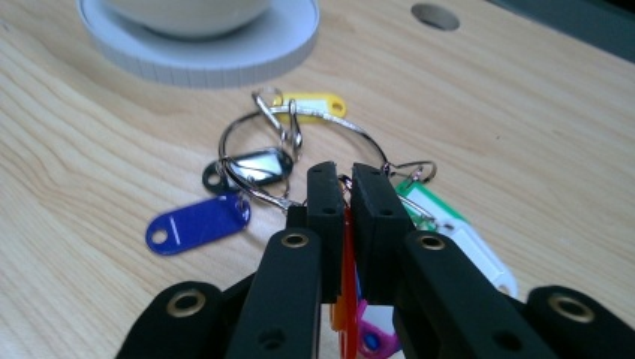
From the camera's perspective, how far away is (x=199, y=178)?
0.168 m

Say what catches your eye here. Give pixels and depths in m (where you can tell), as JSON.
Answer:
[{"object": "blue tag", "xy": [196, 225], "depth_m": 0.150}, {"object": "orange-red tag", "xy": [345, 284]}, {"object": "green tag", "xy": [430, 205], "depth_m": 0.176}, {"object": "dark tag", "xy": [250, 165], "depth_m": 0.175}, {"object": "wire key ring", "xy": [300, 127]}, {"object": "yellow tag", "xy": [315, 105], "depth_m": 0.211}]

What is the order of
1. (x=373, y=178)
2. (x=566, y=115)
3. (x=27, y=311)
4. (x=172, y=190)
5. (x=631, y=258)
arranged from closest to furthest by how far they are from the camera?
(x=373, y=178) → (x=27, y=311) → (x=172, y=190) → (x=631, y=258) → (x=566, y=115)

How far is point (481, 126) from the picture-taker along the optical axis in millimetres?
227

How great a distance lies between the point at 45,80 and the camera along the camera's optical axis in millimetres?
189

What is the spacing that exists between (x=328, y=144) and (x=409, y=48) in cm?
13.6

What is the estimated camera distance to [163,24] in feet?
0.600

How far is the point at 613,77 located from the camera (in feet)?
0.987

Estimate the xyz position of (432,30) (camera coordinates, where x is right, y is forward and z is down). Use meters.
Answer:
(0.105, 0.296, -0.136)

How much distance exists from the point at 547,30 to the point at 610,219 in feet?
0.768

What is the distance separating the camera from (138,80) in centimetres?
20.1

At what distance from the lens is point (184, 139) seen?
0.180 metres

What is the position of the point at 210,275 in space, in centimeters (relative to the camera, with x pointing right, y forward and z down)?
(-4.6, 14.1, 4.2)

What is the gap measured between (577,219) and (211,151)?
0.713 ft

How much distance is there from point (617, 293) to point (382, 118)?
15.8 cm

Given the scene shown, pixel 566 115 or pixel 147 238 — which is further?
pixel 566 115

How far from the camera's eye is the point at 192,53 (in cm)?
20.2

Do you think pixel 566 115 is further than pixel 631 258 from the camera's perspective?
Yes
